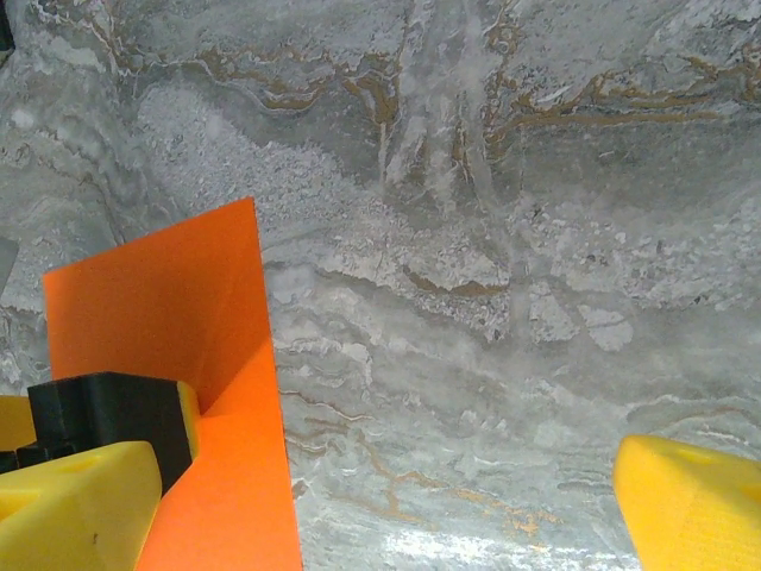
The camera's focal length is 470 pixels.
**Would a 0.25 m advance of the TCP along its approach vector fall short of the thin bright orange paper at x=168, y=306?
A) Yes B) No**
B)

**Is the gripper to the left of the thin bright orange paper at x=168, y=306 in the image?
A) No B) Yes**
A)

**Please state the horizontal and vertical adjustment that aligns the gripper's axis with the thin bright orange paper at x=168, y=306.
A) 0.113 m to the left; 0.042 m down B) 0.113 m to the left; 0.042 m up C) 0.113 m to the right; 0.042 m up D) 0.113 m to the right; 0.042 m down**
A)

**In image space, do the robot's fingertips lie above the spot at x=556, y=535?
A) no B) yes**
B)

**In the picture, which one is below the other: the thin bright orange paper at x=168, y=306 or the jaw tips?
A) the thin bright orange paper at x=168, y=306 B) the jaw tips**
B)

